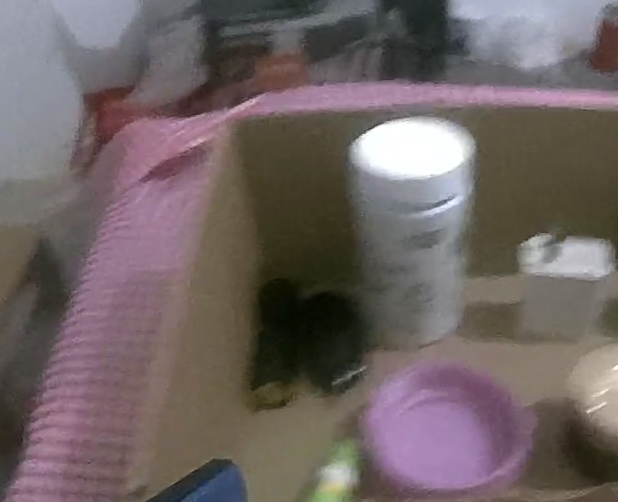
> Which is further off, the point at (455,237) or the point at (603,379)?
The point at (455,237)
> Which is further off, the point at (217,207) or the point at (337,291)?
The point at (337,291)
> Which is further off, the point at (569,341) or the point at (490,468)?
The point at (569,341)
> camera to the point at (596,226) distance pls
356 millimeters
> Give the 3D distance separating the point at (337,291) and the point at (596,226).
147 millimeters
